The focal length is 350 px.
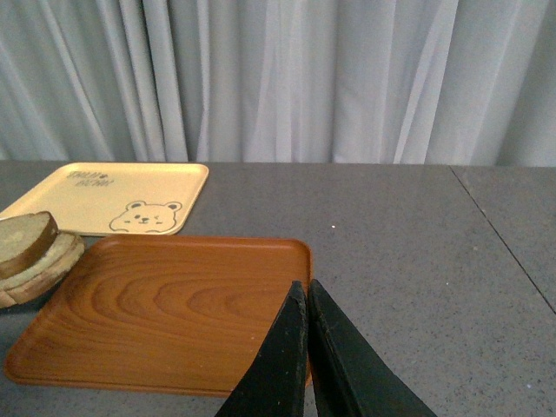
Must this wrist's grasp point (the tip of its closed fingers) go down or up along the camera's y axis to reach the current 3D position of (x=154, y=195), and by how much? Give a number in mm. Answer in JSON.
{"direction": "up", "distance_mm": 52}

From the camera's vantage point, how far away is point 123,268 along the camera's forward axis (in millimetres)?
457

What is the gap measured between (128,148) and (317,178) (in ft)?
1.348

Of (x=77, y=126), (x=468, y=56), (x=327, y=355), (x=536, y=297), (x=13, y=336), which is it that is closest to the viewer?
(x=327, y=355)

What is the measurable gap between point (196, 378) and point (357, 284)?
21.5 cm

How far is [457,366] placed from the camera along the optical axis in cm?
33.8

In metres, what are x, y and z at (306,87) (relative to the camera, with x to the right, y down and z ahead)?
(0.052, -0.233, 0.642)

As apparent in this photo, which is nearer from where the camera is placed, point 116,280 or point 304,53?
point 116,280

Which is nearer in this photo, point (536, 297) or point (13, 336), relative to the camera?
point (13, 336)

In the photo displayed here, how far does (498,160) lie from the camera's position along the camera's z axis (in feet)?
2.335

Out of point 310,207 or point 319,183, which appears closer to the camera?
point 310,207

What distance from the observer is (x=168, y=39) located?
588 millimetres

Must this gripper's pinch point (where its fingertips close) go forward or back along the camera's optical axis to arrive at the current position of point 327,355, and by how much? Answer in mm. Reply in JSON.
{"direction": "back", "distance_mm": 27}

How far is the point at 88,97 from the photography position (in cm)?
67.4

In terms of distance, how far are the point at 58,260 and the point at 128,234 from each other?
0.438 feet

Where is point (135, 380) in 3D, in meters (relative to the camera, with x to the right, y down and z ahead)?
(-0.138, 0.161, 0.330)

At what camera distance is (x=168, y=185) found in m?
0.649

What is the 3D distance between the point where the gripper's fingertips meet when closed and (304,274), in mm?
350

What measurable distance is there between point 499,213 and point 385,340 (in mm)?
342

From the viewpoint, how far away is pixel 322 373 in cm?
7.9

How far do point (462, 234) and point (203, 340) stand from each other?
397 mm

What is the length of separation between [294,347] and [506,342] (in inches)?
15.22

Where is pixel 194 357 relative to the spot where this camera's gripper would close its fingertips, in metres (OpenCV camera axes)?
(-0.093, 0.124, 0.248)

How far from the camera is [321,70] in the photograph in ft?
2.051

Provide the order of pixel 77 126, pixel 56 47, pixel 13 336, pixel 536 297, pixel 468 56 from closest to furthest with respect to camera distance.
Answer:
pixel 13 336 < pixel 536 297 < pixel 468 56 < pixel 56 47 < pixel 77 126

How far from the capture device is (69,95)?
678 mm

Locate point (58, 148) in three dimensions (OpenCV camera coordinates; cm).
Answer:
(-47.9, -14.1, 74.7)
